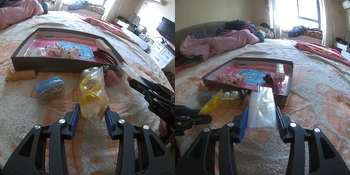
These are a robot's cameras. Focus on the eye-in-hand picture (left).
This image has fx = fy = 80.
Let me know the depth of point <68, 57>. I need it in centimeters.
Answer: Estimated at 14.8 cm.
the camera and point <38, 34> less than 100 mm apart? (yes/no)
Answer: No
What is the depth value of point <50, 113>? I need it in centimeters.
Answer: Close to 11.2 cm.
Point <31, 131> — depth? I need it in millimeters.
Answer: About 56 mm from the camera.
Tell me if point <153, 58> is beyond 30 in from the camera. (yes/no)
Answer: Yes
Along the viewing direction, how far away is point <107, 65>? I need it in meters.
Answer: I'd say 0.180 m.
